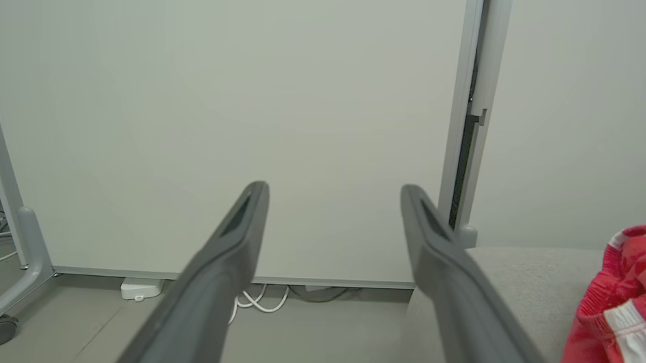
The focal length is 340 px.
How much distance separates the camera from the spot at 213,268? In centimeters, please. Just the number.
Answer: 8
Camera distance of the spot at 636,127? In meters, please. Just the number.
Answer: 0.63
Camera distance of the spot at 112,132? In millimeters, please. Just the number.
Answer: 718
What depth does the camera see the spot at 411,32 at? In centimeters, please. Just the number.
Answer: 60
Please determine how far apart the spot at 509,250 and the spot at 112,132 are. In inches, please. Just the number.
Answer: 31
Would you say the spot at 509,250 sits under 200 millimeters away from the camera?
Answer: No
